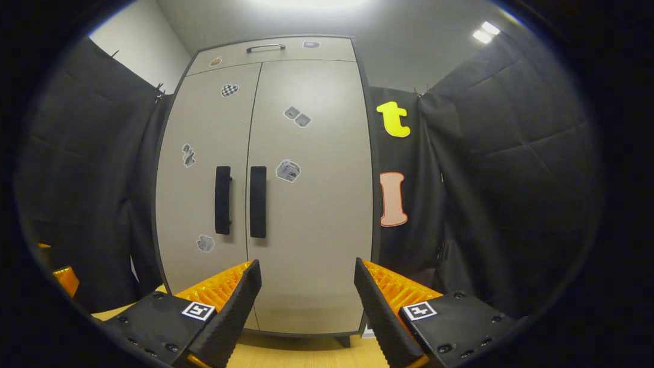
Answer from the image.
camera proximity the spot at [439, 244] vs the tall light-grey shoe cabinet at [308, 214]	The tall light-grey shoe cabinet at [308, 214]
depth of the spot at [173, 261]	318 mm
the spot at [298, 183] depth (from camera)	362 mm
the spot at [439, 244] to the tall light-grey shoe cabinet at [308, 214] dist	965 mm
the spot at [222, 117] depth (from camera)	366 mm
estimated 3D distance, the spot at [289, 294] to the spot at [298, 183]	266 mm
